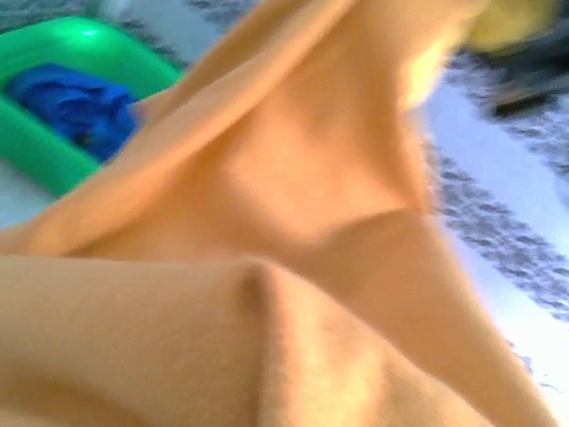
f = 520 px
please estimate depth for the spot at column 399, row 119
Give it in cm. 18.4 cm
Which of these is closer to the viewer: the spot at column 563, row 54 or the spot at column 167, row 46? the spot at column 563, row 54
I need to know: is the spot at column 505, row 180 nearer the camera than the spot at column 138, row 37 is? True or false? true
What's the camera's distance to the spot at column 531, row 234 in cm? 62.7 cm
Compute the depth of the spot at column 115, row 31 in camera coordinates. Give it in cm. 69.4 cm
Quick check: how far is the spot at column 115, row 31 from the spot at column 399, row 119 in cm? 61.1 cm
